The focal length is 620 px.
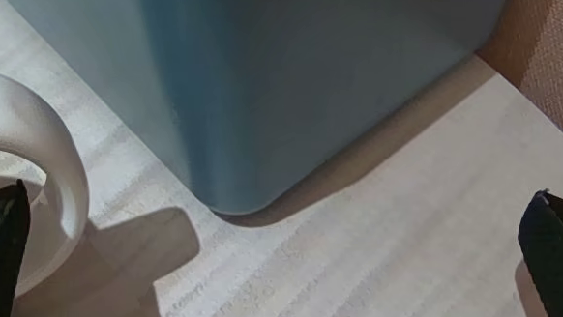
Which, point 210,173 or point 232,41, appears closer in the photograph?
point 232,41

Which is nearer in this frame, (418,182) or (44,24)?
(418,182)

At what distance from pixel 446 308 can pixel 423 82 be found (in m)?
0.07

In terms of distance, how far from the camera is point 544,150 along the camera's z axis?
178 mm

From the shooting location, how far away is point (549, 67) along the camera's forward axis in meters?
0.21

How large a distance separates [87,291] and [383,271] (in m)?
0.08

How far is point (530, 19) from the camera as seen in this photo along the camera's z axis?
20.1 cm

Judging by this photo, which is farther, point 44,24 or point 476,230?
point 44,24

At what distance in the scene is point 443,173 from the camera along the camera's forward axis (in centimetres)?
17.3

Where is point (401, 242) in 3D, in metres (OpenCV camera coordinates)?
(0.031, 0.022, 0.161)

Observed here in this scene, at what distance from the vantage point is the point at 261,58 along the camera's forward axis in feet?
0.40

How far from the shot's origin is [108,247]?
16.3 cm

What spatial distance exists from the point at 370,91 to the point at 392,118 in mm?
28

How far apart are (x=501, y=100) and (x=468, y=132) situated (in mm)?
16

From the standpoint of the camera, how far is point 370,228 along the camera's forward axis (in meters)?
0.16

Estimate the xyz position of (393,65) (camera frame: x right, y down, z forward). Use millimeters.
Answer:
(27, -23, 160)

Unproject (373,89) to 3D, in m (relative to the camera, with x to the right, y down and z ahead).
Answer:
(0.023, -0.017, 0.161)

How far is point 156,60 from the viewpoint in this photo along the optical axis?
0.13 metres

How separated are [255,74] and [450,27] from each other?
0.07m

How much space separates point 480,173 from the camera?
0.567 ft

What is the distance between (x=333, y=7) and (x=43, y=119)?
2.35 inches

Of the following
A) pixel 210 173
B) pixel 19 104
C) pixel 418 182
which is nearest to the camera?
pixel 19 104

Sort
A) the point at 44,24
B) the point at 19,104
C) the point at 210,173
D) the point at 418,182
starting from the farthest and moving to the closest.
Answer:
the point at 44,24, the point at 418,182, the point at 210,173, the point at 19,104
